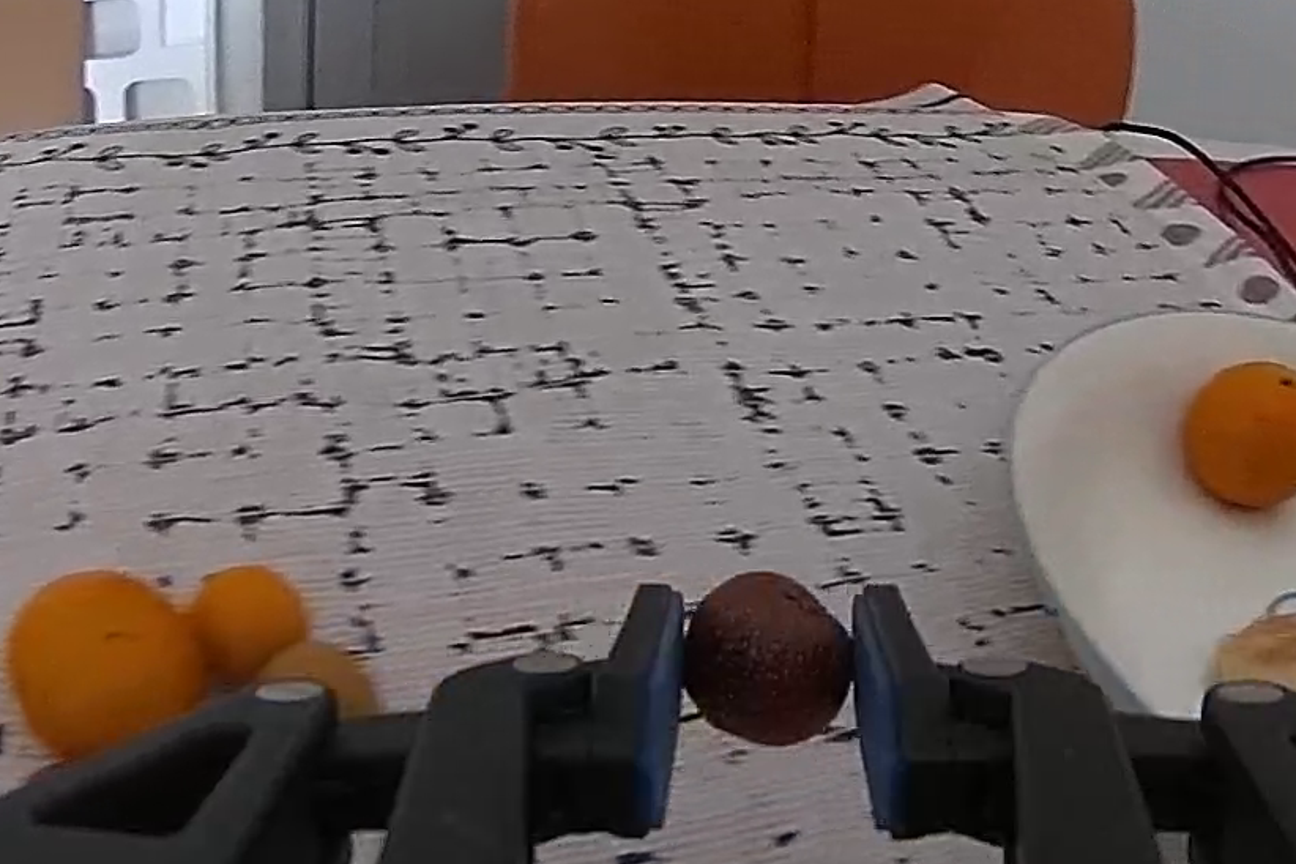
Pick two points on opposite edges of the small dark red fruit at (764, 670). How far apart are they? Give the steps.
True size ~ 2.0 cm
Opposite edges: (747, 740), (788, 577)
Apparent size = sqrt((788 - 747)**2 + (740 - 577)**2) = 168 px
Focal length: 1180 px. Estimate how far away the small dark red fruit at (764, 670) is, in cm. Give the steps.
Depth = focal length * true size / apparent size = 1180 * 2.0 / 168 = 14.0 cm
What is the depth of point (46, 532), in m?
0.224
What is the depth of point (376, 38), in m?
1.570
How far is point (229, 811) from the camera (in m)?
0.071
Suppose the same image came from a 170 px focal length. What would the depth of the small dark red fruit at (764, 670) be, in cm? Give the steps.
Depth = focal length * true size / apparent size = 170 * 2.0 / 168 = 2.0 cm
